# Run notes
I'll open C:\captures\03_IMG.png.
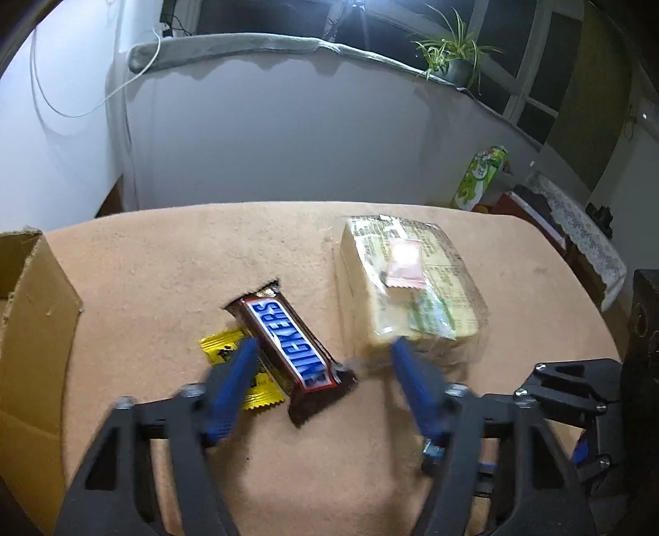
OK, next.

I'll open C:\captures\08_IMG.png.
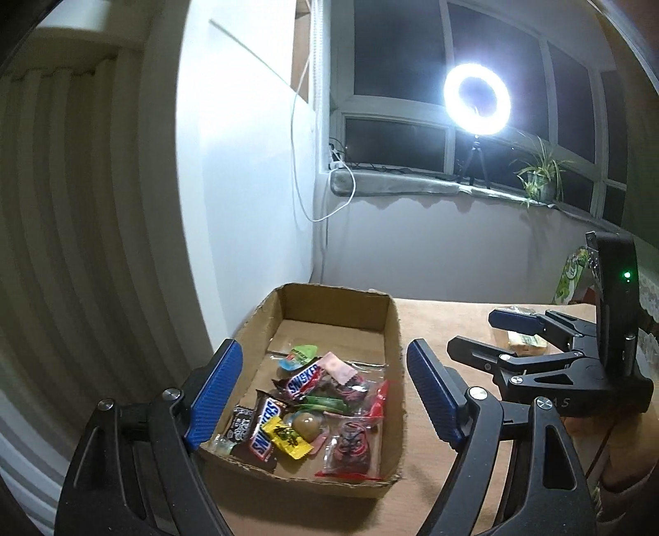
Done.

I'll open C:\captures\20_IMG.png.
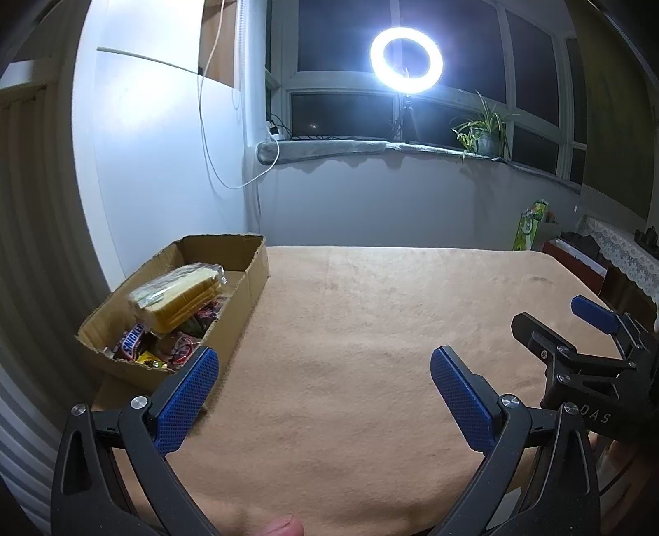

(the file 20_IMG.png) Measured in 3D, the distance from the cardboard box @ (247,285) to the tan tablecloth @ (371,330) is 0.14 metres.
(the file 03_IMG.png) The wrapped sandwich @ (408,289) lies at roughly 0.13 metres from the camera.
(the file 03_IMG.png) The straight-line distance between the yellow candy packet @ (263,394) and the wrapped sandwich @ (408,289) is 0.09 metres.
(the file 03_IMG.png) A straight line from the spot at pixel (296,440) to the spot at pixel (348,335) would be 0.07 metres long.
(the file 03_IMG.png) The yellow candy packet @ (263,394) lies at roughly 0.10 metres from the camera.
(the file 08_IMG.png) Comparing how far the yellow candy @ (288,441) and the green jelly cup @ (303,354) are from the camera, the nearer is the yellow candy.
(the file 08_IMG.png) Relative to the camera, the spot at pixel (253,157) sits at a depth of 0.28 metres.
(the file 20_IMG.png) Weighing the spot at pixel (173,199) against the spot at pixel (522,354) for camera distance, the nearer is the spot at pixel (522,354).
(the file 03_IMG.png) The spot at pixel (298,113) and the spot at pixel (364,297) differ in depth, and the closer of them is the spot at pixel (364,297).
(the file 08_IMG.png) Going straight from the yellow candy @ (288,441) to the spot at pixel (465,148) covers 1.71 metres.
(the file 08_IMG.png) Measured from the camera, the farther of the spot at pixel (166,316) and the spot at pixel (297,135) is the spot at pixel (297,135).
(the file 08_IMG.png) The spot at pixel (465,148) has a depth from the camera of 1.27 metres.
